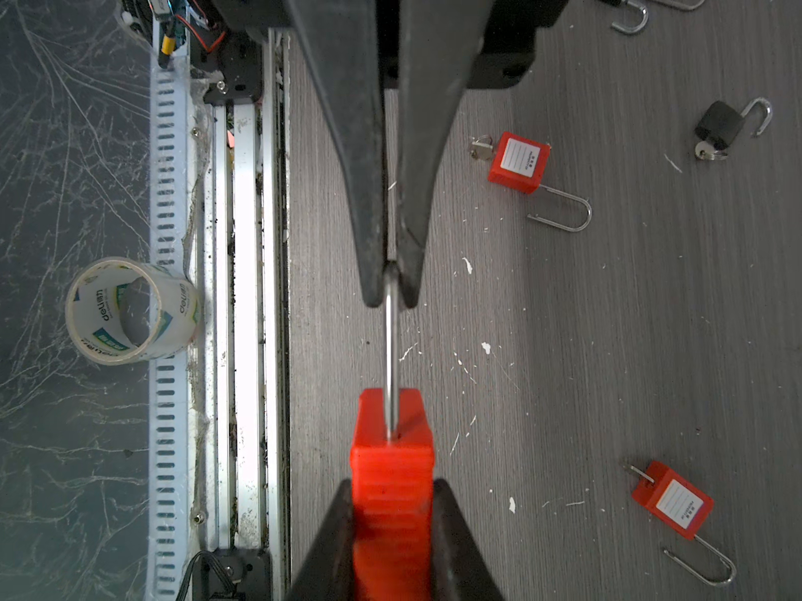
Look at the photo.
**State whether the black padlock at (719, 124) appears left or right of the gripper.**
right

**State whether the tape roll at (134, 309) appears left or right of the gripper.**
left

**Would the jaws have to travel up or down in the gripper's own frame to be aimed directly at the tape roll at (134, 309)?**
down

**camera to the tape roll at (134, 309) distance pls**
13.2 inches

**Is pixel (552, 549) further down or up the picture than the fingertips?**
down

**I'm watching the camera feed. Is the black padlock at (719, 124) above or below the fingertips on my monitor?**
above

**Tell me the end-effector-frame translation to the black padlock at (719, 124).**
right 11.9 inches, up 3.4 inches, forward 11.0 inches

